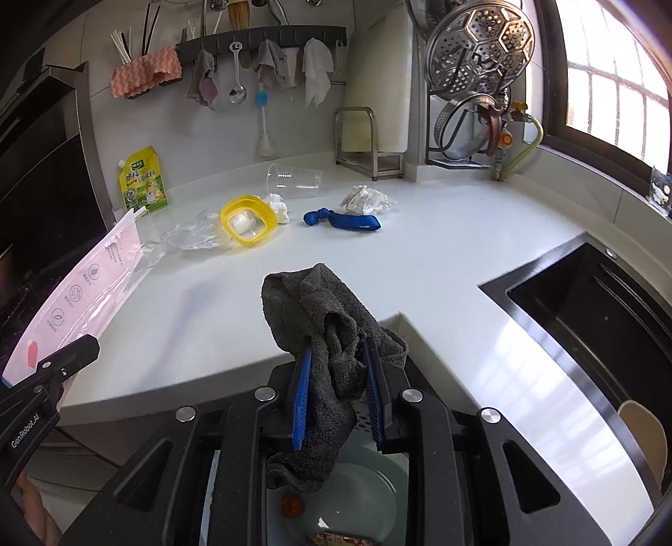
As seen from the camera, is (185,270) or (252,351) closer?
(252,351)

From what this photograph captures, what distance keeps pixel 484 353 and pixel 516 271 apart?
0.148 m

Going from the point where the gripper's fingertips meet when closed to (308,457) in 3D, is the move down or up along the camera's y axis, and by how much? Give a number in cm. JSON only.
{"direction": "down", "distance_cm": 3.1}

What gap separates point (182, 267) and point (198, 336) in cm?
14.1

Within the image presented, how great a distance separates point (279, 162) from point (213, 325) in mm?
561

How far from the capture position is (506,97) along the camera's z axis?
42.0 centimetres

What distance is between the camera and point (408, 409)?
0.235 feet

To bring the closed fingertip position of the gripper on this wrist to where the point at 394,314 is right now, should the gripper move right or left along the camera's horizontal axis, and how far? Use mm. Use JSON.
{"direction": "right", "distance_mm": 48}

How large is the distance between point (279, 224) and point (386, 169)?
30.6 cm

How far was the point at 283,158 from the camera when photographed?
24.97 inches

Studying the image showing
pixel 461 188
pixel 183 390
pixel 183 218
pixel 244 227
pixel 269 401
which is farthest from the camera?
pixel 461 188

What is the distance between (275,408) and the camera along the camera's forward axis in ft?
0.245

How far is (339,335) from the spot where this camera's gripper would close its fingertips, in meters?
0.015

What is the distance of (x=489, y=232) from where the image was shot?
335 millimetres

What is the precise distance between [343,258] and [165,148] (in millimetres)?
585

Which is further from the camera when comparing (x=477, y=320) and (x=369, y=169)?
(x=369, y=169)

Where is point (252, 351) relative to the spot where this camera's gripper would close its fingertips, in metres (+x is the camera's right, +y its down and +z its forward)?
(-0.069, 0.015, 0.065)

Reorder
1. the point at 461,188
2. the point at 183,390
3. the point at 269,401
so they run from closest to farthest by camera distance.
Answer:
1. the point at 269,401
2. the point at 183,390
3. the point at 461,188

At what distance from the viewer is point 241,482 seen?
43 millimetres

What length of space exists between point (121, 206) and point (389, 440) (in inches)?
30.81

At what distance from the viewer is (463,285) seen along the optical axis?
0.245 meters

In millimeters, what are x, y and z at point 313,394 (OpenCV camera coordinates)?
(-10, 44, 99)

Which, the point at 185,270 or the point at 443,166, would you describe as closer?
the point at 185,270

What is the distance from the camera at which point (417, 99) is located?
1.383 ft

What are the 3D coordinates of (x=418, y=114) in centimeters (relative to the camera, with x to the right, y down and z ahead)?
(17.4, -36.6, 44.2)

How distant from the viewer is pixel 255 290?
0.254m

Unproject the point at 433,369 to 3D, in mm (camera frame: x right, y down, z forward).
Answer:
(77, 66, 190)
